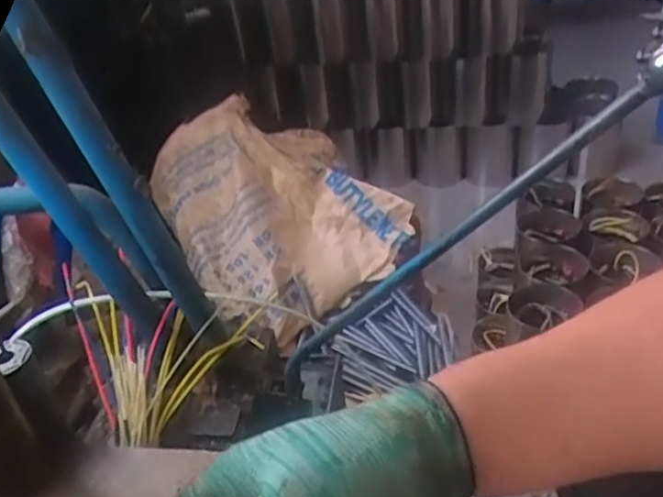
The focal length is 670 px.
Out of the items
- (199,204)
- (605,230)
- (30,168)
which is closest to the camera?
(30,168)

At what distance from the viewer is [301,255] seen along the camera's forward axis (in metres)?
1.059

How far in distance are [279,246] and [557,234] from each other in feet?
1.398

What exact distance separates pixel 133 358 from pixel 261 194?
487 millimetres

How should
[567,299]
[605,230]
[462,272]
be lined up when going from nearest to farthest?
[567,299], [605,230], [462,272]

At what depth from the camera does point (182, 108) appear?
4.494 feet

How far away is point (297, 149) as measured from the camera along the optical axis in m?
1.205

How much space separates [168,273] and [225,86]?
94.5cm

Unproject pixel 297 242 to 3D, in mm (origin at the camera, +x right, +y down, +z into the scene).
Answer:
(-54, -10, 1063)

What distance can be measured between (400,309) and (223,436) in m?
0.482

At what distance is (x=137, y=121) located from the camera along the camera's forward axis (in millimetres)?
1394

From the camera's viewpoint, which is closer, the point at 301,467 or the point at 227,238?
the point at 301,467

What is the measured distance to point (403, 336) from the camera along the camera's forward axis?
41.12 inches

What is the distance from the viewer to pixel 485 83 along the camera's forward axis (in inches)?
58.94

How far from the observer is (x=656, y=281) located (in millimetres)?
373

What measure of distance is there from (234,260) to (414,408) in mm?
758

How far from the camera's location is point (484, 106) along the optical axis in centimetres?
151.8

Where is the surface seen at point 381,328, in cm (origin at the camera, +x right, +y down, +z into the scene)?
(7.9, 12.6, 104.7)

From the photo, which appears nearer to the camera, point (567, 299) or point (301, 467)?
point (301, 467)

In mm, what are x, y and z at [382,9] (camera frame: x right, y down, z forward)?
(117, -543, 1515)

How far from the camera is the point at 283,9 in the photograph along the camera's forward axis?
4.991 feet

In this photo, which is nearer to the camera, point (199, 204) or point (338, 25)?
point (199, 204)

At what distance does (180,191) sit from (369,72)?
2.101 ft
